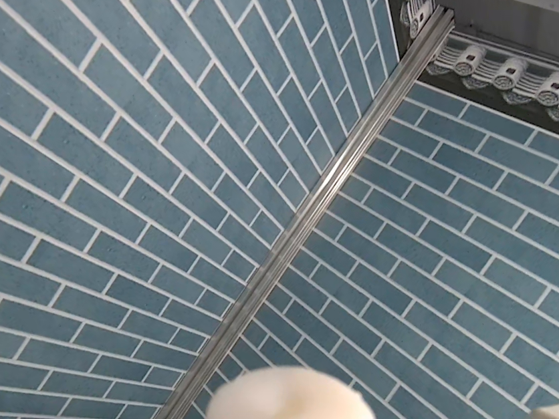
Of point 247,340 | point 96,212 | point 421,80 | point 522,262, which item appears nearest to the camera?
point 96,212

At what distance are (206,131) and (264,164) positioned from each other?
0.463 feet

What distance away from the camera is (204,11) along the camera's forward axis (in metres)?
0.583

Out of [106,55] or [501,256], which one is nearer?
[106,55]

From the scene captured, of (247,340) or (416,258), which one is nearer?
(416,258)

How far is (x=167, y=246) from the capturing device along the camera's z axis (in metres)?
0.681

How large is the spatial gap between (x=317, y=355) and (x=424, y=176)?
355 millimetres

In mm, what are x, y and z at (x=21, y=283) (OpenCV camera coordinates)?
(-312, 85, 538)

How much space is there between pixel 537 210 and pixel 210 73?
1.752 ft

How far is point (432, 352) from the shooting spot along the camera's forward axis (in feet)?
2.295

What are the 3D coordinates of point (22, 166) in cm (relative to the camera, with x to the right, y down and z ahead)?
(-27.0, -3.8, 49.3)

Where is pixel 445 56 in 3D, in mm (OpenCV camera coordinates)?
(309, -252, 918)

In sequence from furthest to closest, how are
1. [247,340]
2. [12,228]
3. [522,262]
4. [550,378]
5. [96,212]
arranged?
1. [247,340]
2. [522,262]
3. [550,378]
4. [96,212]
5. [12,228]

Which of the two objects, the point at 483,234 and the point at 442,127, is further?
the point at 442,127

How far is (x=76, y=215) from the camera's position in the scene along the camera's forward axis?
21.93 inches

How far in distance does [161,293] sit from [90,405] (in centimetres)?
21.2

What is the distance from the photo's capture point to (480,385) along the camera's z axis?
0.652 metres

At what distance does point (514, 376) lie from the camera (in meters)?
0.640

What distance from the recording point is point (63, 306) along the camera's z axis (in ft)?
1.936

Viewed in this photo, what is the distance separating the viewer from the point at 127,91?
1.801 feet

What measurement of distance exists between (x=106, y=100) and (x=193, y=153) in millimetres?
142

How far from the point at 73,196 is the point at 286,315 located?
1.420 feet

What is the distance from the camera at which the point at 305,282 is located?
843mm
